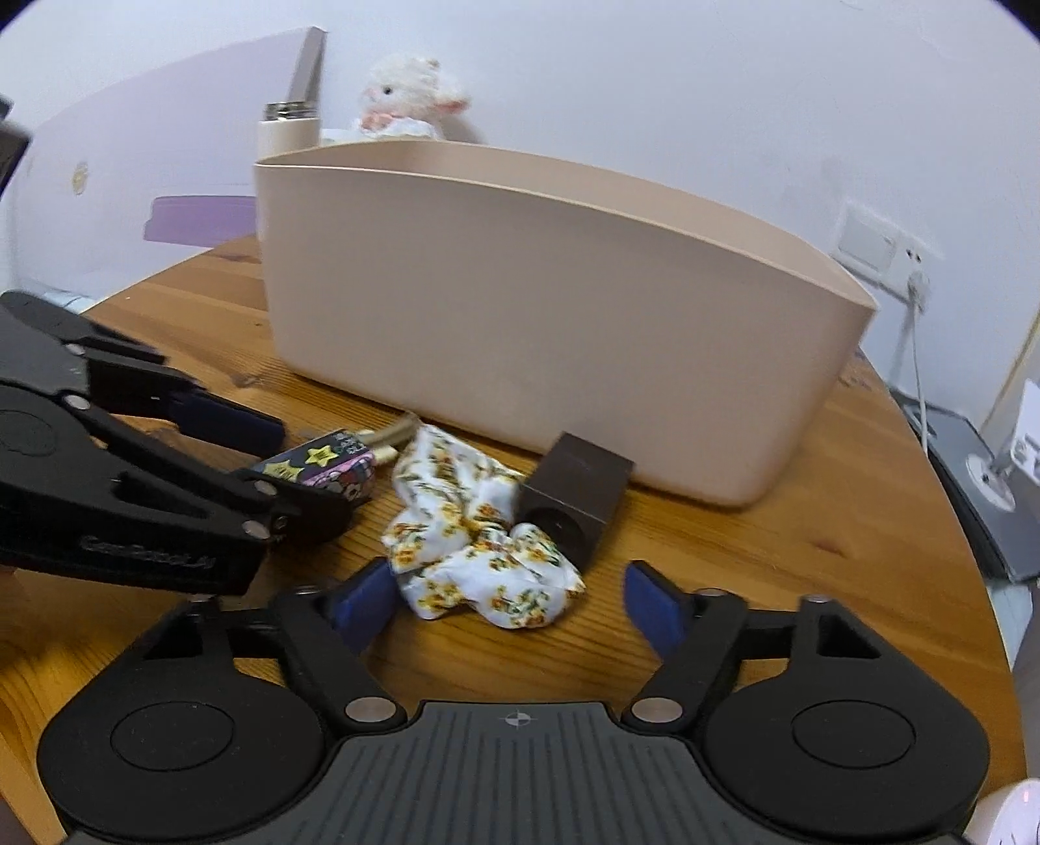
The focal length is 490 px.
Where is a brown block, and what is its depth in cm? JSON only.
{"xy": [578, 493], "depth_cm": 17.0}
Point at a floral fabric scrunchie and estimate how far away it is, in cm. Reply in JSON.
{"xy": [481, 565], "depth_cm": 14.9}
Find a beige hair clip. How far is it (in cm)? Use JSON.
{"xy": [389, 435], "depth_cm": 21.1}
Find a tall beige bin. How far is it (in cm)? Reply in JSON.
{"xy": [553, 324], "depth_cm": 17.2}
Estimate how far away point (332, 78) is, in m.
0.544
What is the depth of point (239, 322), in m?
0.291
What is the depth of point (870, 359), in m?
0.560
